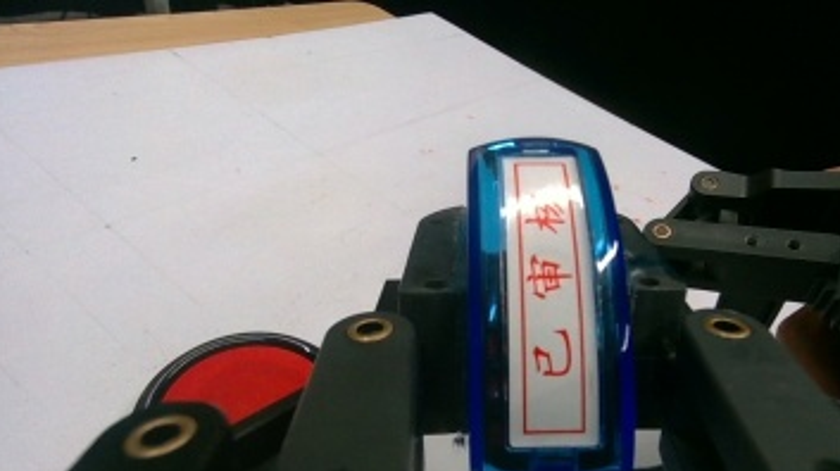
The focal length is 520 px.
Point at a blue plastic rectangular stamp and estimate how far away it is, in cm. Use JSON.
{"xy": [553, 384], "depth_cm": 7.9}
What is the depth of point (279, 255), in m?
0.246
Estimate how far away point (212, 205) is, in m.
0.258
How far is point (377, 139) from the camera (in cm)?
34.4
